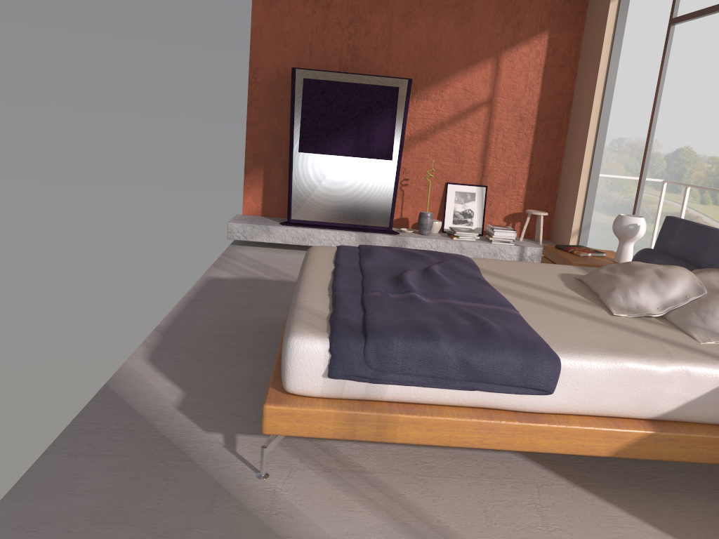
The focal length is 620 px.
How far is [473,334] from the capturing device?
8.06 ft

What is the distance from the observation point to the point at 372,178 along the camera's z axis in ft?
21.0

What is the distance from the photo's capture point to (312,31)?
6.50 meters

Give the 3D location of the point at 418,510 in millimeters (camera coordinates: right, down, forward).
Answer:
(219, 888, 2293)

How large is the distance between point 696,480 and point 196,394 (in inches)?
90.8

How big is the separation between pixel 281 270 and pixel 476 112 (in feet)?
9.22

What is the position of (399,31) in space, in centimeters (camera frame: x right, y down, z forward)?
(42, -249, 652)

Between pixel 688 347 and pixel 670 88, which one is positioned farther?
pixel 670 88

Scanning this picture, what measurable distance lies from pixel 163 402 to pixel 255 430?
1.68 feet

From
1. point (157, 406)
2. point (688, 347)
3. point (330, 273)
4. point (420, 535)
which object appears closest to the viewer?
point (420, 535)

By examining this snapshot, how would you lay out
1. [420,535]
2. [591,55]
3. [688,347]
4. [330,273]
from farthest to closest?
[591,55] > [330,273] > [688,347] > [420,535]

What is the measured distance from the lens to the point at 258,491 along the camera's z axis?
232cm

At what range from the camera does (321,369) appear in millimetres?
2379

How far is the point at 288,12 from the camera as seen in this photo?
254 inches

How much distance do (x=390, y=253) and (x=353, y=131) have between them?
2831mm

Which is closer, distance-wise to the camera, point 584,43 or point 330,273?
point 330,273

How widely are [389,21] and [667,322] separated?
467 centimetres

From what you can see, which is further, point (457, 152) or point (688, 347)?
point (457, 152)

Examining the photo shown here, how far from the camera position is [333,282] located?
309 cm

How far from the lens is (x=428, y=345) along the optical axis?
235 centimetres

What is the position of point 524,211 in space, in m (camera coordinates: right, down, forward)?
(1.86, -0.65, 7.00)

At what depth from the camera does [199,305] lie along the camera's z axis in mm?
4456

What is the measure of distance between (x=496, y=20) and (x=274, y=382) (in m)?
5.34
